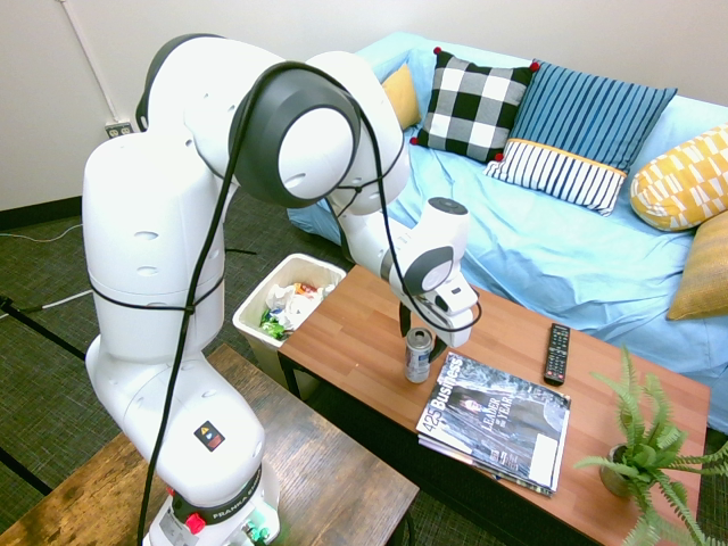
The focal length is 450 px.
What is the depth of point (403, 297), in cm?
90.6
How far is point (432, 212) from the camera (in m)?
0.712
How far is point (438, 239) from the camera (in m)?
0.701
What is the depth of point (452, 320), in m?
0.786
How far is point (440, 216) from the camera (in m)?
0.706
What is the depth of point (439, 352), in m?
0.892
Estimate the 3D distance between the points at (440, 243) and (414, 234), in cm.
4.4
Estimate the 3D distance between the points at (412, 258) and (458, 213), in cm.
11.2
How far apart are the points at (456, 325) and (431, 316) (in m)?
0.071
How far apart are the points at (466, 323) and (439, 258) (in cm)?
16.8
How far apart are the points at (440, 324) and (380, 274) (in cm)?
18.3
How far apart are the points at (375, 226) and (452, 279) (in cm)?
17.1
